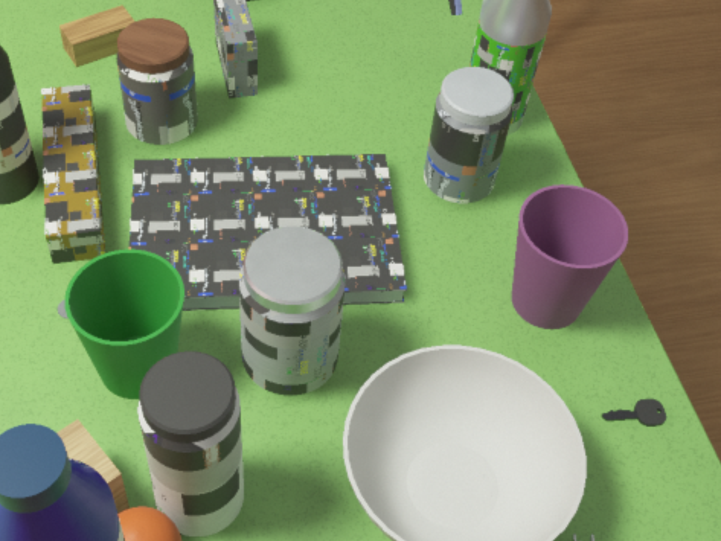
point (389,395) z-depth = 29.9 inches
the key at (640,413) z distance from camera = 31.6 inches
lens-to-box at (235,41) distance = 37.0 inches
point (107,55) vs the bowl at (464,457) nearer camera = the bowl at (464,457)
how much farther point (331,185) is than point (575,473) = 7.7 inches
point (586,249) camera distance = 33.2 inches
